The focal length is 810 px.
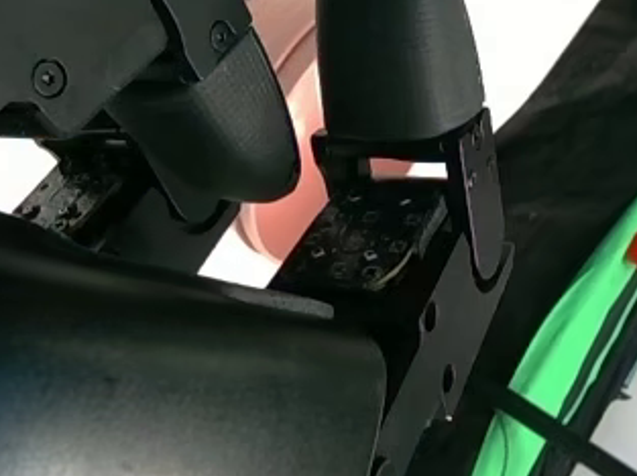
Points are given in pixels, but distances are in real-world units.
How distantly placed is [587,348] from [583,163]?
0.224 m

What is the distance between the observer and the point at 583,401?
3.594 ft

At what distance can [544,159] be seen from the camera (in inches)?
35.98

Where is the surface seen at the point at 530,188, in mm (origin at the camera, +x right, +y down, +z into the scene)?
(243, -57, 902)

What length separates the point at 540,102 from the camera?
93.7 cm

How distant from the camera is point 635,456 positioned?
5.601ft

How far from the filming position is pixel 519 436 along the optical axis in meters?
0.966

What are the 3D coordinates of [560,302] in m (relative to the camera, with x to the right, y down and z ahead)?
(0.267, 0.071, 0.874)

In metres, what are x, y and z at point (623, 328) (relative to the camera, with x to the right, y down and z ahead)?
(0.443, 0.132, 1.145)

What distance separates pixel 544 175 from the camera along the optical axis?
0.905m

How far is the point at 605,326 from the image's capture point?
969 mm

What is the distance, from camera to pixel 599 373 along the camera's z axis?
112.8 cm

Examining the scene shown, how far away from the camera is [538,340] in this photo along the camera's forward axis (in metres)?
0.889
